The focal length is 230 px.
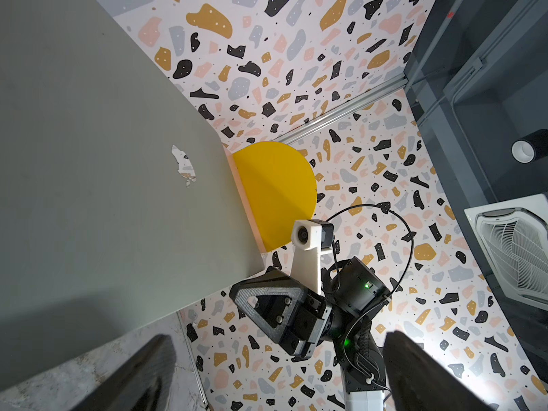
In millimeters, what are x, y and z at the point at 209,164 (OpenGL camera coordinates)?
(-76, 45, -276)

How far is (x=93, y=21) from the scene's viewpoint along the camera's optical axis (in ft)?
0.52

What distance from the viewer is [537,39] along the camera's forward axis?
1.67 meters

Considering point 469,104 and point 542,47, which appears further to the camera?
point 469,104

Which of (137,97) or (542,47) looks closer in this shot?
(137,97)

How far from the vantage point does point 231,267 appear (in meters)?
0.24

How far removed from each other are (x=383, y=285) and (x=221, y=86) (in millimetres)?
441

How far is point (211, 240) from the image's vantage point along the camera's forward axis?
215 millimetres

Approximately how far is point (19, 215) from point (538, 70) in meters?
2.96

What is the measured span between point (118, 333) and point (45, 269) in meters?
0.04

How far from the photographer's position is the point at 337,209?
0.76 metres

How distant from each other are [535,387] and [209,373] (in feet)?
3.09

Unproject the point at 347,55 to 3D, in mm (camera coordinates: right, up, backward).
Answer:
(172, 326, -545)

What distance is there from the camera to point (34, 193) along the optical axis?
3.32 inches

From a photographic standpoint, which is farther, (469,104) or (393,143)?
(469,104)

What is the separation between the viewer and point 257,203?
430mm

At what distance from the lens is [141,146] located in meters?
0.16

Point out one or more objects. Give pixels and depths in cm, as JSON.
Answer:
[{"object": "laptop lid", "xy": [79, 160], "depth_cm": 10.7}]
